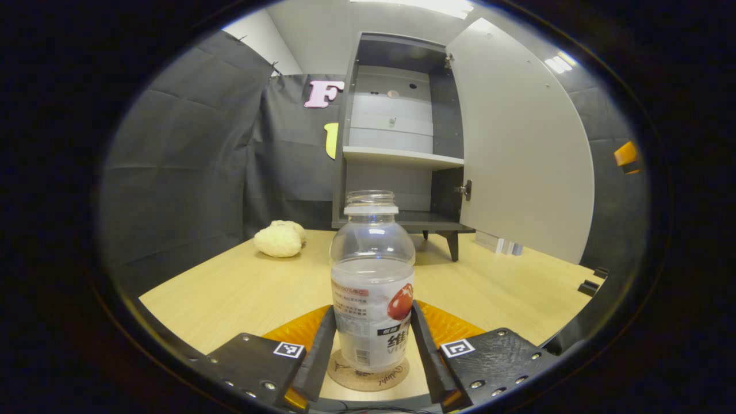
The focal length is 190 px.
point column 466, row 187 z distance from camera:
18.2 in
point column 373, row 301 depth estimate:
4.0 in
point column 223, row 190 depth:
31.5 in
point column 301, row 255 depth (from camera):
21.3 in
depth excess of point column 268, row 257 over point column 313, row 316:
15.1 in
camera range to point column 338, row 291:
4.3 in
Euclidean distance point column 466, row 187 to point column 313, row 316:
19.7 in
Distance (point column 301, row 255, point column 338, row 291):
19.0 in
